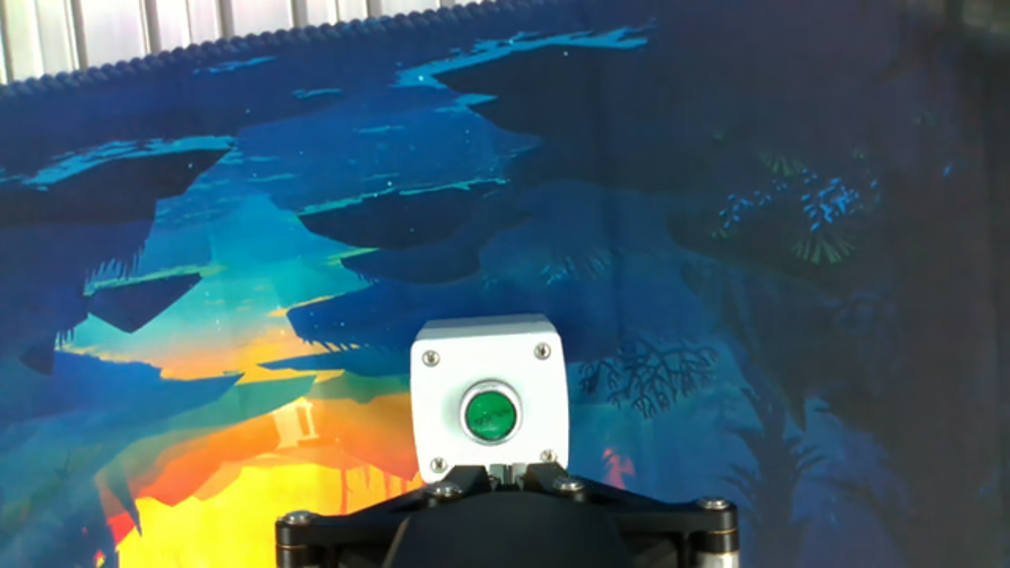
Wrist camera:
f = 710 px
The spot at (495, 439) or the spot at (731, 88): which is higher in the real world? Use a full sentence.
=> Of the spot at (495, 439) and the spot at (731, 88), the spot at (495, 439) is higher.
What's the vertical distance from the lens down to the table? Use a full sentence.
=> The camera is 0.40 metres above the table.
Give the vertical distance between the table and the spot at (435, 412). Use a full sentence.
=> The spot at (435, 412) is 0.07 metres above the table.
